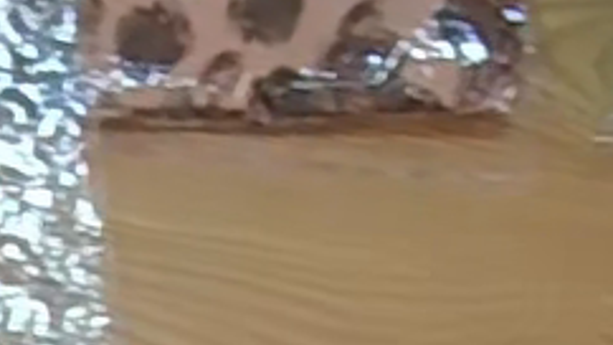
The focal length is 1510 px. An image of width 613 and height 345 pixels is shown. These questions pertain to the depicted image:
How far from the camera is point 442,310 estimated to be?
597mm

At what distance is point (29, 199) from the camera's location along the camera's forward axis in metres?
0.584

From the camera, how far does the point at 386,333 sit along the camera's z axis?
1.935ft

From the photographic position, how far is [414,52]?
0.606m

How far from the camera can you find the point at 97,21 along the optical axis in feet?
2.025

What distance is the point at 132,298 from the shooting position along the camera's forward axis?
1.892 ft

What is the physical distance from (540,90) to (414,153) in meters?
0.058

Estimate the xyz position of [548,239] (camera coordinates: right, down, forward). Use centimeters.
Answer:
(9.6, 2.7, 61.2)

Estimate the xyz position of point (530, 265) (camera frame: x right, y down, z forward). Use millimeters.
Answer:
(89, 36, 608)

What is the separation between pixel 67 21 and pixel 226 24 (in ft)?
0.217

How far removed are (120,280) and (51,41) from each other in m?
0.101

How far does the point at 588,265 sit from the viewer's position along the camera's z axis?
1.998 ft

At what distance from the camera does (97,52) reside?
1.994 ft

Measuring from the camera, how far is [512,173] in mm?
623

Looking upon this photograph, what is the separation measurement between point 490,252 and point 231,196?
105mm

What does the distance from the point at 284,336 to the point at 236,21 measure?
0.132 meters

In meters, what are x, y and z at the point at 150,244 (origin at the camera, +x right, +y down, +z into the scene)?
(-0.061, 0.028, 0.588)

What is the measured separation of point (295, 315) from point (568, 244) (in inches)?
4.50
